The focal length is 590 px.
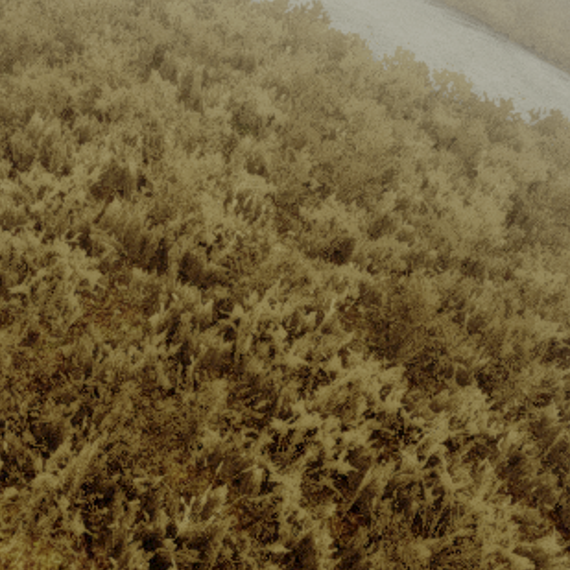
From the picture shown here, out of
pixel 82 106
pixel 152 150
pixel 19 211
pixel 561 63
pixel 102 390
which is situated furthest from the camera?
pixel 561 63

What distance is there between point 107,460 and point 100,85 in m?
3.30

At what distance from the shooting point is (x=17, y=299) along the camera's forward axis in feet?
11.4

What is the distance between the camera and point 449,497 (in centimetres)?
369

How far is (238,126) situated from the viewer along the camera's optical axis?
6349 millimetres

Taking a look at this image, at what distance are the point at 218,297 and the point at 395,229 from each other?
244 cm

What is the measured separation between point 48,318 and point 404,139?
4922mm

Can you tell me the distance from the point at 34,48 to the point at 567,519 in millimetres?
5675

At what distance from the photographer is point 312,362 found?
4.03 m

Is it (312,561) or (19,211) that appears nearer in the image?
(312,561)

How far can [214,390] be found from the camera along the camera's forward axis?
3.40 meters

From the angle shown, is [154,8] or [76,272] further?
[154,8]

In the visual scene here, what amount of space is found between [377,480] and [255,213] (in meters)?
2.49

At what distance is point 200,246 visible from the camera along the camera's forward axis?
4458mm

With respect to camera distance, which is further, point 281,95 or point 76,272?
point 281,95

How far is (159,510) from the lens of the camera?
315 cm

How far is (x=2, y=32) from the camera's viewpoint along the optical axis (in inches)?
200

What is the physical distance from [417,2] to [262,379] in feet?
44.2

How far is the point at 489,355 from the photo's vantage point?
16.5ft

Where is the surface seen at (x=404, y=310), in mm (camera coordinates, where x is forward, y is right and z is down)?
(4751, 922, 155)

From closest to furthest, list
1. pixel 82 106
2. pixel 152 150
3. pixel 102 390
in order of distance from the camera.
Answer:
pixel 102 390 → pixel 82 106 → pixel 152 150

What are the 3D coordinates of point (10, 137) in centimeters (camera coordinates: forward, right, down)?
(426, -209, -113)

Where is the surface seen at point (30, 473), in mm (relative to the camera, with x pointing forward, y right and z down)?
(3195, -1311, 927)
